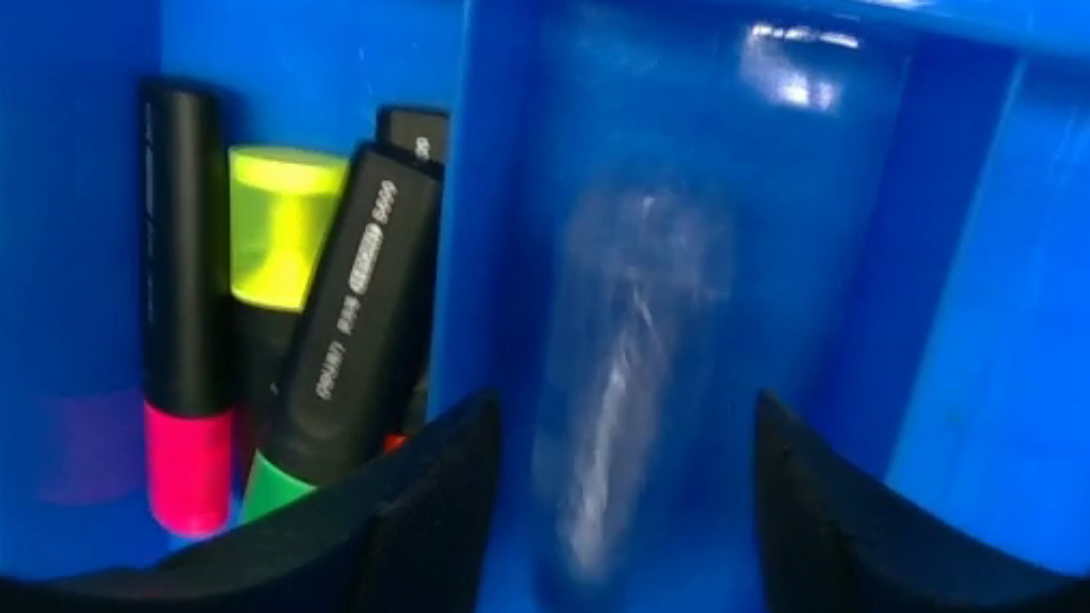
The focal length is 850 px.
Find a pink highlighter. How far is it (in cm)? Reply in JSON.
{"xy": [183, 241], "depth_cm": 17.7}
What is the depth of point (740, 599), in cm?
22.5
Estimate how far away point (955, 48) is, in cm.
15.1
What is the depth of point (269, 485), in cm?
17.7
